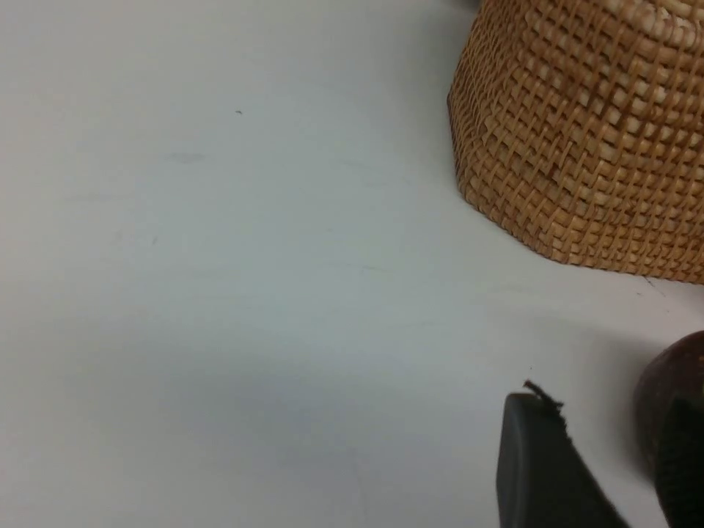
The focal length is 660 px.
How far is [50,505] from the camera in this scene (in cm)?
18.5

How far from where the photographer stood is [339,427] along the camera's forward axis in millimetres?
223

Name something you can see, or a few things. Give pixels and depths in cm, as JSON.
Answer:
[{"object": "basket", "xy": [639, 147], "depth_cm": 26.4}, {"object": "mangosteen", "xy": [684, 375], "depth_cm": 22.0}]

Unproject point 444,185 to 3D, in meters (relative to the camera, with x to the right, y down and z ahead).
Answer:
(0.046, -0.039, 0.334)

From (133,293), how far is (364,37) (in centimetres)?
25.7

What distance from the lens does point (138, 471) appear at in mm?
197

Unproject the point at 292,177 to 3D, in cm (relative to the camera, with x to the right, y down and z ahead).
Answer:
(-2.8, -4.1, 31.1)

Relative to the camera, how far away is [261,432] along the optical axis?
0.706 ft

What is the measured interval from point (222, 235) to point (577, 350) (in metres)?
0.154

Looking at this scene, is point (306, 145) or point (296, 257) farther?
point (306, 145)

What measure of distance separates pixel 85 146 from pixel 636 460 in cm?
25.9

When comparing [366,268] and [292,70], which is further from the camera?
[292,70]

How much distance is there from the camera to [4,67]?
0.322m

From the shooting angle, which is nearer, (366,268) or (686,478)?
(686,478)

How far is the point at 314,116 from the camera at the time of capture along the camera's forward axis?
0.351m

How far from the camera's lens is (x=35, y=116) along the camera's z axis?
30.1cm

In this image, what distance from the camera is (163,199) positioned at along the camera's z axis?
0.282m

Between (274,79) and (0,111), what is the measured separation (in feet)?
0.454
